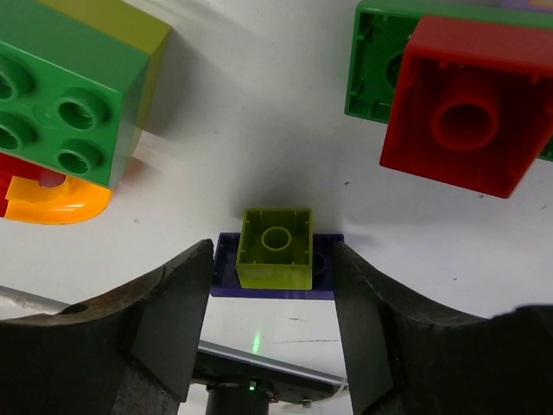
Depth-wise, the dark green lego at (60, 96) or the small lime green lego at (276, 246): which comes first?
the dark green lego

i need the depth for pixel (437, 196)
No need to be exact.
15 cm

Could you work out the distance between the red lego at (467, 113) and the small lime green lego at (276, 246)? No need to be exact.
10 cm

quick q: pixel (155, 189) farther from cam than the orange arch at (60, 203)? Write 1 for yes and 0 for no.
1

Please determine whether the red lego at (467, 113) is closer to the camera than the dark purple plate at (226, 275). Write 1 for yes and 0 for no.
1

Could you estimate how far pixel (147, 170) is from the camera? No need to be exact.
14 cm

